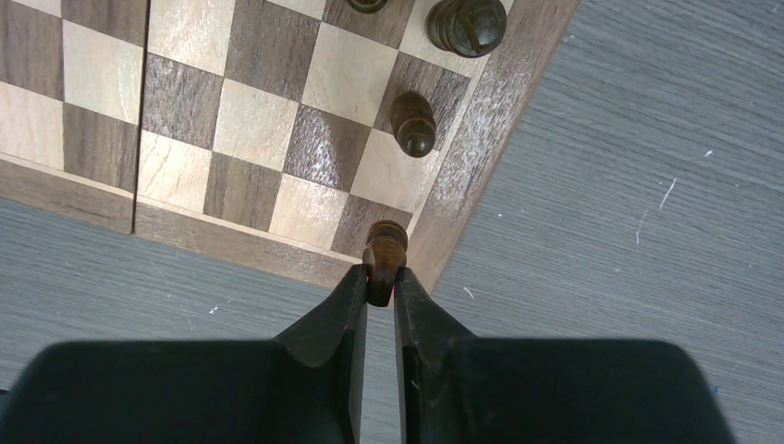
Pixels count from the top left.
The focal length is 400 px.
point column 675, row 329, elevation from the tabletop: 0 centimeters
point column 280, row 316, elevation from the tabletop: 0 centimeters
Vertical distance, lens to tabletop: 19 centimeters
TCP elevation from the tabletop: 6 centimeters
